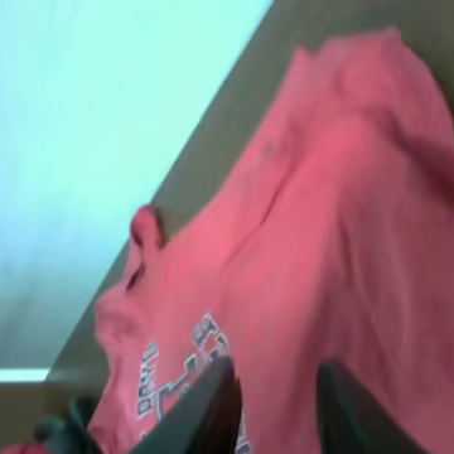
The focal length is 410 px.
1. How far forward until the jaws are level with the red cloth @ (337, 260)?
Around 18.6 centimeters.
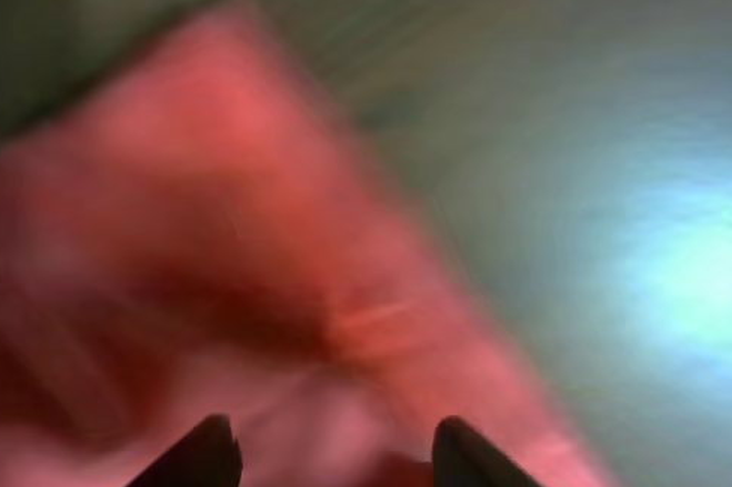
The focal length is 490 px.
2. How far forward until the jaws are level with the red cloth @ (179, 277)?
Around 3.4 centimeters.
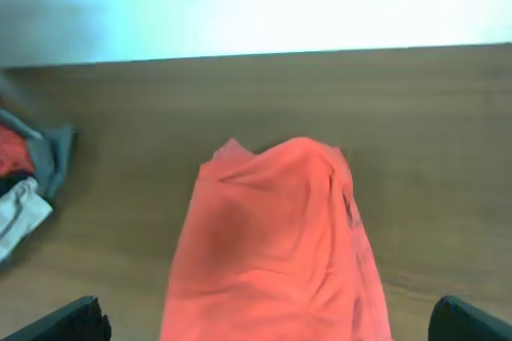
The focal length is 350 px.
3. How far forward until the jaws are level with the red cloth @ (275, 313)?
Around 21.2 centimeters.
